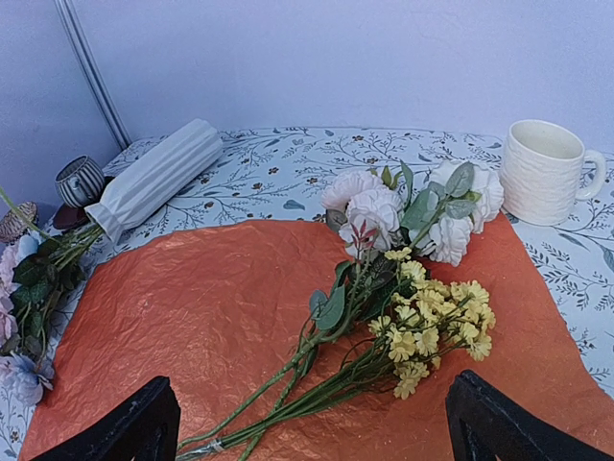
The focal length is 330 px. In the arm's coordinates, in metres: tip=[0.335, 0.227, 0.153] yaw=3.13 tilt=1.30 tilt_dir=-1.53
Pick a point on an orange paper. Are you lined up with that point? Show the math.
Orange paper: pixel (203, 307)
Where the gripper would land if lowered straight down: (353, 457)
Error right in the picture ≈ -0.126 m
Error up in the picture ≈ 0.135 m
Picture right, in the arm's axes = (cos(yaw), sin(yaw)) = (cos(3.13), sin(3.13)) = (-1.000, 0.012)
Picture up, in the arm's axes = (-sin(yaw), cos(yaw)) = (-0.012, -1.000)
Move = error right × picture right + error up × picture up = -0.126 × (-1.000, 0.012) + 0.135 × (-0.012, -1.000) = (0.124, -0.137) m
Target = tip + move = (0.335, 0.227) + (0.124, -0.137) = (0.459, 0.090) m
Distance to move = √(0.124² + (-0.137)²) = 0.185 m
Lined up (within 0.02 m)? 0.185 ≥ 0.02, so no
